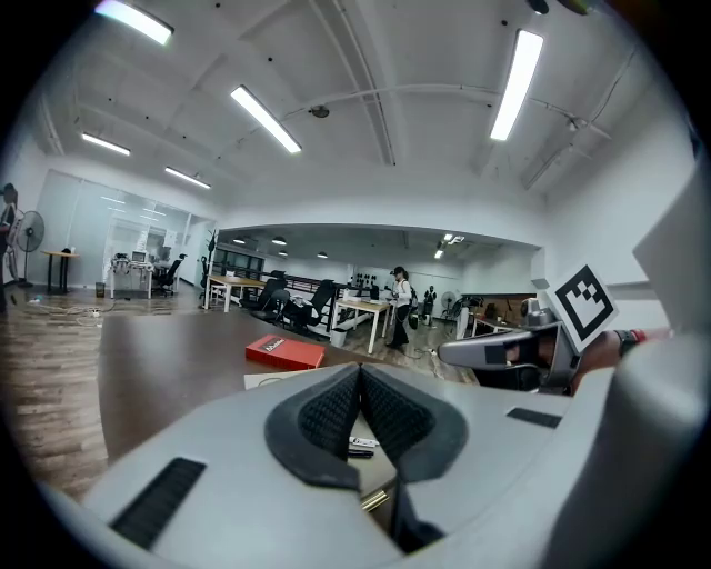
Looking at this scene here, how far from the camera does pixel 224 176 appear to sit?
3.432m

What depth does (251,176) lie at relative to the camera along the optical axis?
354.0 centimetres

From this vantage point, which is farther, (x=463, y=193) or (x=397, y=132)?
(x=463, y=193)

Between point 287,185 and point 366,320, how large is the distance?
414.0 centimetres

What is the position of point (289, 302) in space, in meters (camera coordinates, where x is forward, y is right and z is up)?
(2.421, -0.991, -0.291)

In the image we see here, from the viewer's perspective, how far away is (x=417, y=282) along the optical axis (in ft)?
16.238

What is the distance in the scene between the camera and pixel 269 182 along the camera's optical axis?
3530 millimetres

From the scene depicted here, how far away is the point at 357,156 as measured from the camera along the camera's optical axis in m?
2.693

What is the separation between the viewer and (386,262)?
5.057 m

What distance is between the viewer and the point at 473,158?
199.2cm

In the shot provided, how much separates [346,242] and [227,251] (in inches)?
171.52

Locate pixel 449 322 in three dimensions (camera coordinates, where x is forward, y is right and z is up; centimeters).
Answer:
(489.3, 302.3, -126.3)

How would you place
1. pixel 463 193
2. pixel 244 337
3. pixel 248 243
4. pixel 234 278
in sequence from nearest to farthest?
pixel 244 337 < pixel 463 193 < pixel 234 278 < pixel 248 243

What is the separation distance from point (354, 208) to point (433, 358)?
9.598ft

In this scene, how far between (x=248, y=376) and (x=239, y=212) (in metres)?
5.114

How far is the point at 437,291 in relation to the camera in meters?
4.803

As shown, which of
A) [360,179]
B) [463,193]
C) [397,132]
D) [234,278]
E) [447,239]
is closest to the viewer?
[397,132]

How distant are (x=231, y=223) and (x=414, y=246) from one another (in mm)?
5475

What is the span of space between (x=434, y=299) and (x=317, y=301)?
12.224ft

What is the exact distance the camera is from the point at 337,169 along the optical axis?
294.8cm

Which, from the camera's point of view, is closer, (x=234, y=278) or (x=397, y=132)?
(x=397, y=132)

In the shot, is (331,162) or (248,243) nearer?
(331,162)

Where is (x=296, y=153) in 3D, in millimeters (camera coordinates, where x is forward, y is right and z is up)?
(2764, -1183, 2605)
